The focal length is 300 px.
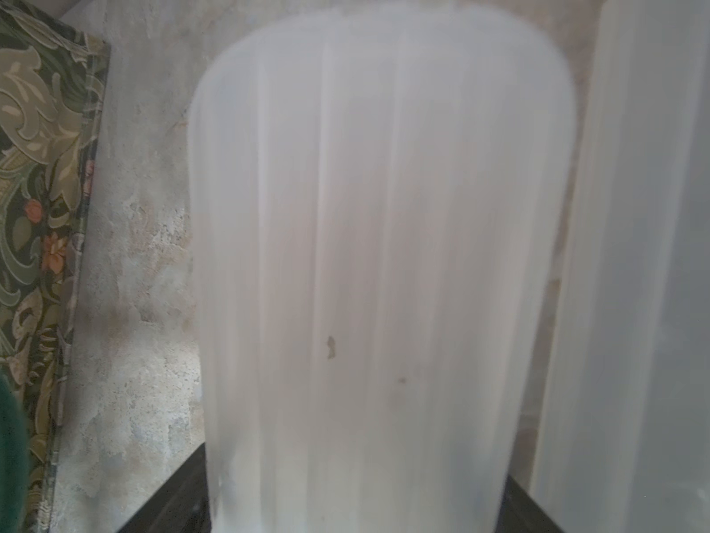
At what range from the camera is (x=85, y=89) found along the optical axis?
184 mm

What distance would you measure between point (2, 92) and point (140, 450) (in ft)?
0.64

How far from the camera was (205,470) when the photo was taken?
78 mm

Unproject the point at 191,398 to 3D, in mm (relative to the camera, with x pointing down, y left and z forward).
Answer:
(65, 87, 151)

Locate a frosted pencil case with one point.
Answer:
(379, 231)

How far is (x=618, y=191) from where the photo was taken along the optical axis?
0.09m

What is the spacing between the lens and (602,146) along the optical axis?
0.09 metres

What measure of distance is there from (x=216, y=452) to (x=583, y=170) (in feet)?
0.44

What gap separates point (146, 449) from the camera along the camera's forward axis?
16.6 centimetres

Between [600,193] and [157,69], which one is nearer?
[600,193]

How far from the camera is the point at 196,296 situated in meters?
0.15

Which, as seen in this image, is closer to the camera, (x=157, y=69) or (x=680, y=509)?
(x=680, y=509)

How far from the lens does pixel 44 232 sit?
16.6 centimetres

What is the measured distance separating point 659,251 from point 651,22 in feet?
0.18

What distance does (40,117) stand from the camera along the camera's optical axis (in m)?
0.16

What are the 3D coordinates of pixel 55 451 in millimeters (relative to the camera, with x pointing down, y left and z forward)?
(117, 204, 186)

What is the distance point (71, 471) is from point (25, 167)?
7.56 inches

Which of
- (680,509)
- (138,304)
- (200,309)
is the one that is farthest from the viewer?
(138,304)
